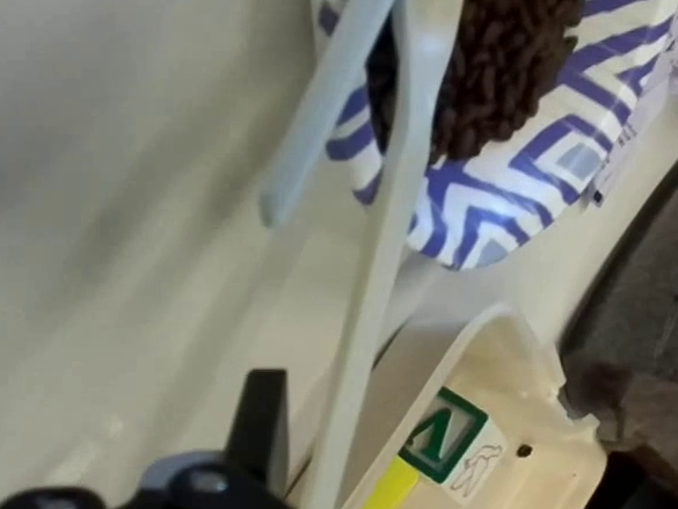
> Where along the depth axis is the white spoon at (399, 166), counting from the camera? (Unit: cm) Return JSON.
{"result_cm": 18.1}
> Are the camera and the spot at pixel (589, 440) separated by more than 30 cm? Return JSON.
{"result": true}
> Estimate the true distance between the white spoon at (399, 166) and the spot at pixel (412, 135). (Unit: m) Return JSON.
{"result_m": 0.009}
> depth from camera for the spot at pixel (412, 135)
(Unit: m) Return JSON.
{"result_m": 0.186}
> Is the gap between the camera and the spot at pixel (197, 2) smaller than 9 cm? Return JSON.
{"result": false}
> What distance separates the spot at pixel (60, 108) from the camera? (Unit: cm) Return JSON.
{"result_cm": 16.3}
